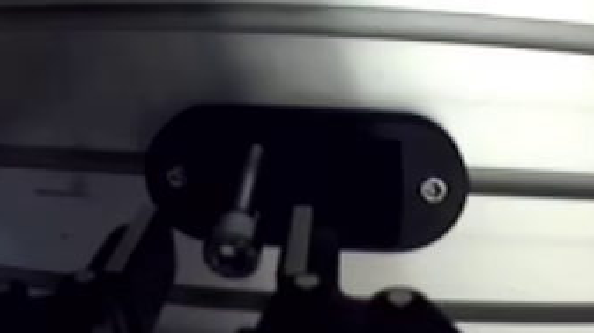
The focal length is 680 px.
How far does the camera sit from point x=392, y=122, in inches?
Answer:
roughly 8.1in
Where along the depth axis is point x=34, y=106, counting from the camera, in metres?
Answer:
roughly 0.226m
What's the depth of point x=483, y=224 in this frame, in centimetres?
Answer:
roughly 22.2cm
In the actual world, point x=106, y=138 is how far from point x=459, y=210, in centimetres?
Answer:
roughly 12.0cm
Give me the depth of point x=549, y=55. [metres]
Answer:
roughly 0.201m
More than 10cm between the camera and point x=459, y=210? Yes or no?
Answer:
yes
